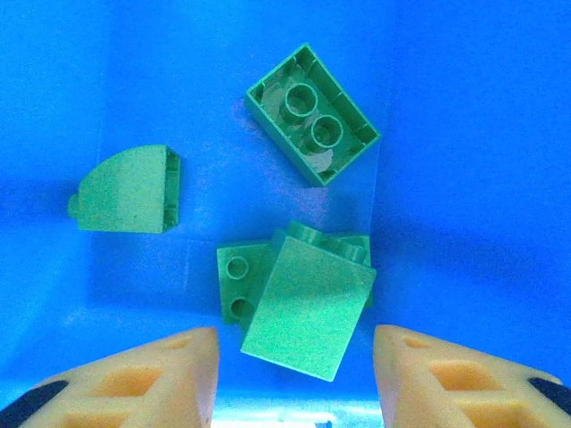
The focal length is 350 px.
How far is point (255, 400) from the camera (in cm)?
11.5
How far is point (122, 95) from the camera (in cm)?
14.9
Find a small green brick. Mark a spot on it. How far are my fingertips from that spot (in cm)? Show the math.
Where the fingertips would meet: pixel (294, 346), depth ≈ 9.3 cm
Small green brick: pixel (298, 102), depth ≈ 14.9 cm
Forward = object depth - fingertip depth = 14.9 - 9.3 = 5.6 cm
Right of the fingertips ≈ 0.2 cm
Down from the fingertips ≈ -8.3 cm
Straight-line distance = √(forward² + right² + down²) = √(5.6² + 0.2² + (-8.3)²) = 10.0 cm
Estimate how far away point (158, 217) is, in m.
0.124
